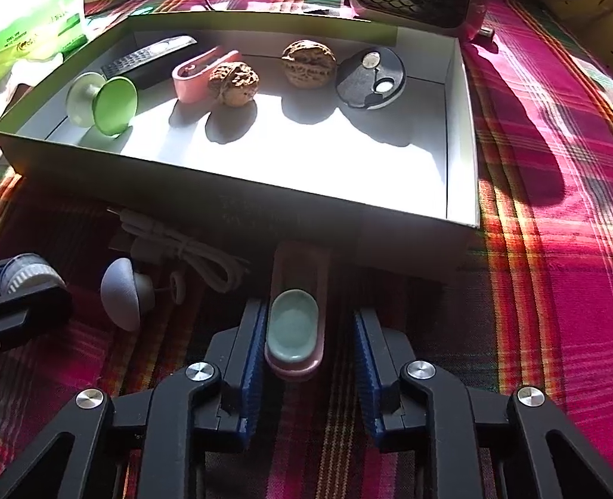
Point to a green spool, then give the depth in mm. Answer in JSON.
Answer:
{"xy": [102, 104], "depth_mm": 162}

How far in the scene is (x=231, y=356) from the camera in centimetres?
8.7

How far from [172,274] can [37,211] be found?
98 millimetres

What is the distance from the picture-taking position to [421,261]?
5.01 inches

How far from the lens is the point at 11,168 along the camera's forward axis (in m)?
0.176

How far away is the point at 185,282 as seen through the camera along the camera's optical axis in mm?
136

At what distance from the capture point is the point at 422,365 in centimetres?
8.1

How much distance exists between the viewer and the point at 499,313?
127 millimetres

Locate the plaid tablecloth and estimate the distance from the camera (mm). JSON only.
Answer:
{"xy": [576, 227], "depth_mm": 148}

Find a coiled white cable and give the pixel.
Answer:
(189, 253)

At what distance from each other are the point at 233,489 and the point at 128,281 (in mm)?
76

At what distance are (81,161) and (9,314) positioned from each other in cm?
7.2

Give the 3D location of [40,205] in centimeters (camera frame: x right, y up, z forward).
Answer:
(-14.3, 1.9, 15.8)

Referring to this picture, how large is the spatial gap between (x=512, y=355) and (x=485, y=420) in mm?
64

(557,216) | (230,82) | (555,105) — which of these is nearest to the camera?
(557,216)

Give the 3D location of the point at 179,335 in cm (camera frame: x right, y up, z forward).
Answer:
(-4.6, -3.2, 12.6)

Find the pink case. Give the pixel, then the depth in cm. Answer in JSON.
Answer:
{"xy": [290, 328], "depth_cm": 10.4}

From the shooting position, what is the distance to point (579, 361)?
0.113 meters

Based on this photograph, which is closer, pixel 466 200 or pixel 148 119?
pixel 466 200

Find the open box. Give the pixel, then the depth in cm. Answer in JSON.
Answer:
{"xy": [248, 197], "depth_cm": 12.1}

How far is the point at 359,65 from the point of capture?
18.9 cm

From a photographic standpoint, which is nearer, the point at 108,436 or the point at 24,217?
the point at 108,436
